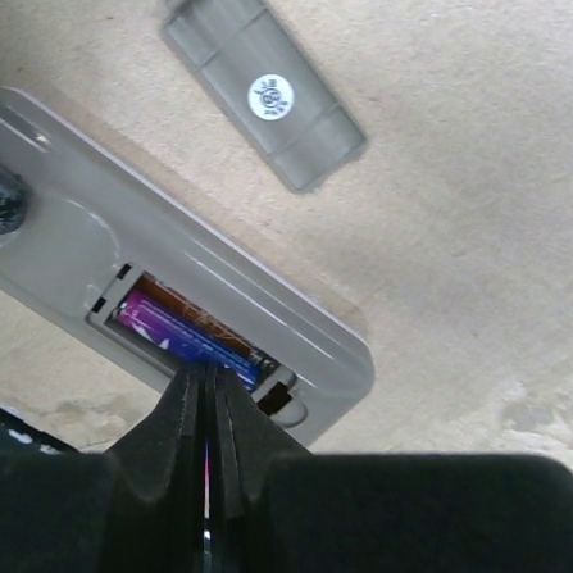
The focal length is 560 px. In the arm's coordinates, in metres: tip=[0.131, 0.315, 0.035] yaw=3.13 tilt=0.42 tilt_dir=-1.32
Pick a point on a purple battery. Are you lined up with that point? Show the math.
Purple battery: pixel (142, 313)
Spot straight below the gripper: (210, 360)
Offset right in the image ≈ -0.018 m
Offset up in the image ≈ 0.014 m
Image right, in the arm's axes = (cos(yaw), sin(yaw)) = (cos(3.13), sin(3.13)) = (-1.000, 0.012)
Image up, in the arm's axes = (-sin(yaw), cos(yaw)) = (-0.012, -1.000)
Move = offset right * image right + offset up * image up = -0.018 * (-1.000, 0.012) + 0.014 * (-0.012, -1.000) = (0.018, -0.014) m
New position = tip + move = (0.131, 0.315) + (0.018, -0.014) = (0.149, 0.301) m
Length of the move = sqrt(0.018^2 + (-0.014)^2) = 0.023 m
Lined up (within 0.02 m)? 0.023 >= 0.02, so no
